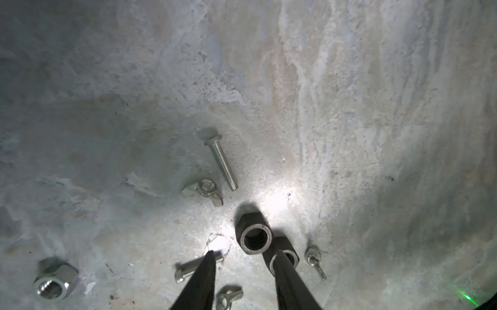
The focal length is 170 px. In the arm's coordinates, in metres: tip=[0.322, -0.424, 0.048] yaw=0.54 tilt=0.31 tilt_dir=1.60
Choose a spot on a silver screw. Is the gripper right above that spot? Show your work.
Silver screw: pixel (213, 142)
Going straight down, the gripper lands at: (241, 228)
Error right in the image ≈ -0.017 m
Error up in the image ≈ 0.056 m
Image right, in the arm's axes = (cos(yaw), sin(yaw)) = (cos(0.54), sin(0.54)) = (0.858, 0.514)
Image up, in the arm's axes = (-sin(yaw), cos(yaw)) = (-0.514, 0.858)
Move = error right * image right + error up * image up = -0.017 * (0.858, 0.514) + 0.056 * (-0.514, 0.858) = (-0.043, 0.039) m
New position = tip + move = (0.322, -0.424) + (-0.043, 0.039) = (0.279, -0.385) m
Length of the move = sqrt((-0.043)^2 + 0.039^2) = 0.058 m
Lined up (within 0.02 m)? 0.058 >= 0.02, so no
